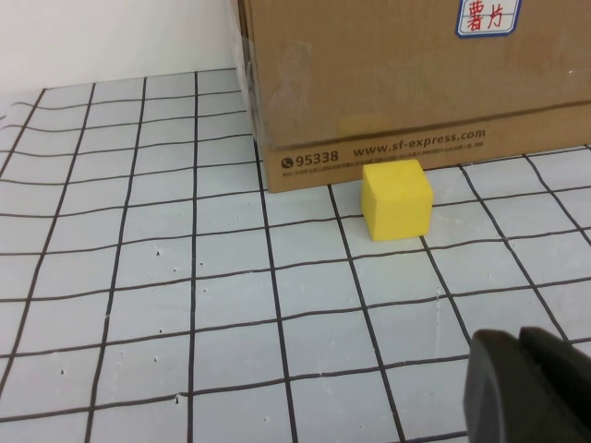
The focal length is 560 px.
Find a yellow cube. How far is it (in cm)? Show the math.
Pixel: (396, 197)
Edges: (392, 162), (401, 238)
Apparent size = sqrt((401 - 392)^2 + (238 - 162)^2) = 77 px
Physical size ≈ 5.1 cm
Depth = focal length * physical size / apparent size = 560 * 5.1 / 77 = 37.1 cm
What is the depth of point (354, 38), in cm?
33.6
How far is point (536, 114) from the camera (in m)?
0.41
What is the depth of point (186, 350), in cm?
31.4
